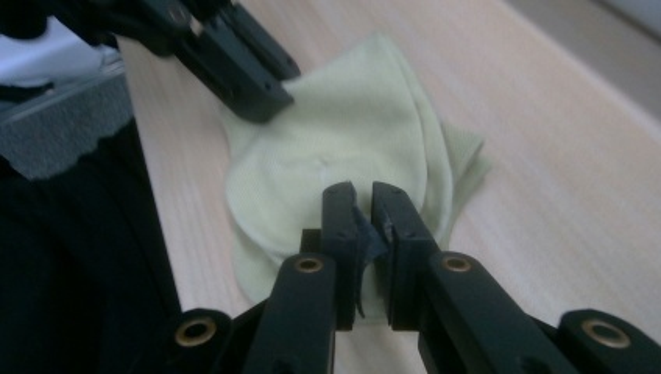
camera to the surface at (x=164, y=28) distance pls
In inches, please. 4.3 in
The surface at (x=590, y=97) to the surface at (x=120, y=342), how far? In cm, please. 28.4 cm
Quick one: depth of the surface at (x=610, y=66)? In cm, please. 14.9 cm
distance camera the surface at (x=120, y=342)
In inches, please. 8.2 in
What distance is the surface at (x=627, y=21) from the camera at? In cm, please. 15.7 cm
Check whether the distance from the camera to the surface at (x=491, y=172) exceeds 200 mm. No
